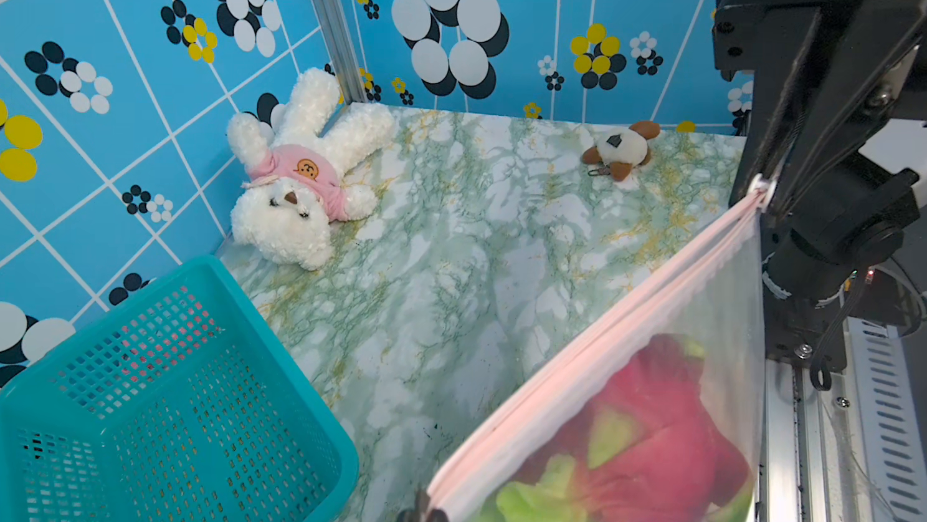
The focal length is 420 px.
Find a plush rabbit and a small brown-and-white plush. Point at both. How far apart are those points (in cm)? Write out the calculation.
Plush rabbit: pixel (296, 196), depth ≈ 56.3 cm
Small brown-and-white plush: pixel (620, 149), depth ≈ 60.3 cm
Offset across the image ≈ 46.0 cm
Depth offset = 60.3 - 56.3 = 4.0 cm
Straight-line distance = √(offset across the image² + depth offset²) = √(46.0² + 4.0²) = 46.2 cm
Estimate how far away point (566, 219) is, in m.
0.586
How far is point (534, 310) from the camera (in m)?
0.509
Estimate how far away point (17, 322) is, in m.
0.487
